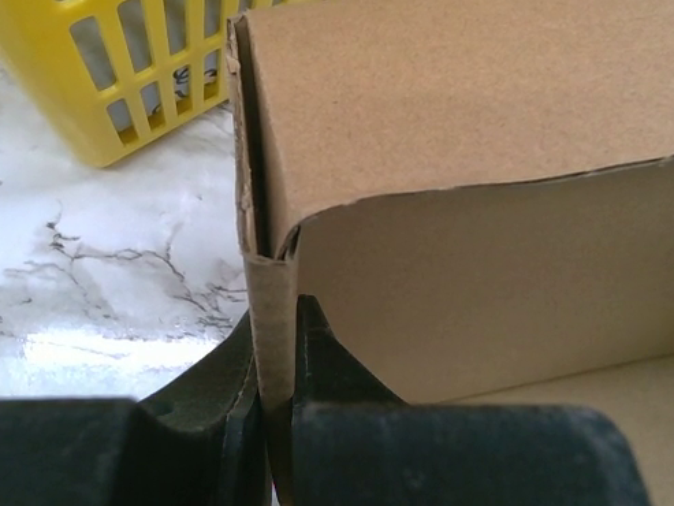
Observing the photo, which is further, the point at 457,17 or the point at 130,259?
the point at 130,259

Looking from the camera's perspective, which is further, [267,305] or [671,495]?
[671,495]

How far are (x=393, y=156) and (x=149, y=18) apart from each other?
0.387 feet

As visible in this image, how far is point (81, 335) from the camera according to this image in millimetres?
222

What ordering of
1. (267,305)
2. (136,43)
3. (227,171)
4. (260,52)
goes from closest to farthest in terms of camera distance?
(267,305)
(260,52)
(136,43)
(227,171)

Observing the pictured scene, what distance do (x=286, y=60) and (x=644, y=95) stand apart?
0.211ft

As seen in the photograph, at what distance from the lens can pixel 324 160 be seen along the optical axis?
0.276ft

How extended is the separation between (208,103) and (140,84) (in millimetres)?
57

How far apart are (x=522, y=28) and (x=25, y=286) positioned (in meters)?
0.21

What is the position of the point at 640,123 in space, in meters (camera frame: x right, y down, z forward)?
(0.050, -0.021, 0.089)

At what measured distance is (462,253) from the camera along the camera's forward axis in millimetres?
172

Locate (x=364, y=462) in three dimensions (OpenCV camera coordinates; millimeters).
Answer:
(2, 12, 32)

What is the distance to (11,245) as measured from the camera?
0.743ft

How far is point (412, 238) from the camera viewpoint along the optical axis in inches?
6.45

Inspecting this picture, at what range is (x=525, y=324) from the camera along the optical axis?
0.20 m

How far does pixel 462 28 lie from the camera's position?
0.357 ft

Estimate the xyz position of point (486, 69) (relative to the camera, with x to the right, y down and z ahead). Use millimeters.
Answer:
(27, -34, 99)

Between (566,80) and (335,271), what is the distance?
0.289ft

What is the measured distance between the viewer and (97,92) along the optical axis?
0.590 ft

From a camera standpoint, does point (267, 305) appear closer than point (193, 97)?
Yes

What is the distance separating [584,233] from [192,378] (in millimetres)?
139

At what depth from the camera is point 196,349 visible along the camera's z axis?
23.0 centimetres

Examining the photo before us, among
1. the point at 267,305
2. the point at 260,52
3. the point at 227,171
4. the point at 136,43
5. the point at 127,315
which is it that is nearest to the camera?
the point at 267,305
